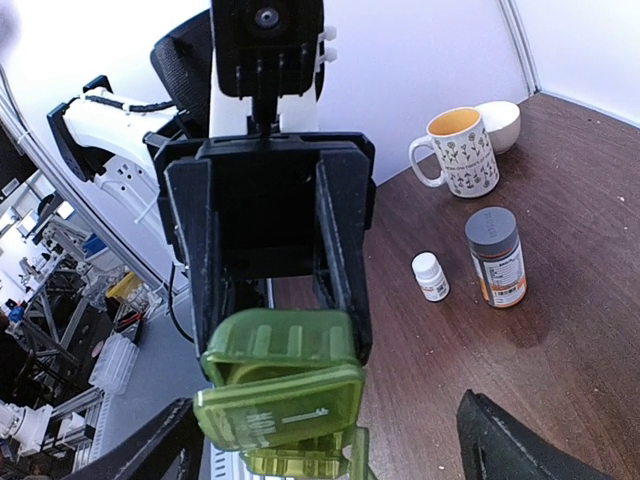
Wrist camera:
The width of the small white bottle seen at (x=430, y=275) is 3.4 centimetres.
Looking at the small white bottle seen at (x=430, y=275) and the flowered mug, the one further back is the flowered mug.
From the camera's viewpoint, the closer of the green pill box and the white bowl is the green pill box.
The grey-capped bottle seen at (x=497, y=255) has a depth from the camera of 28.9 centimetres.
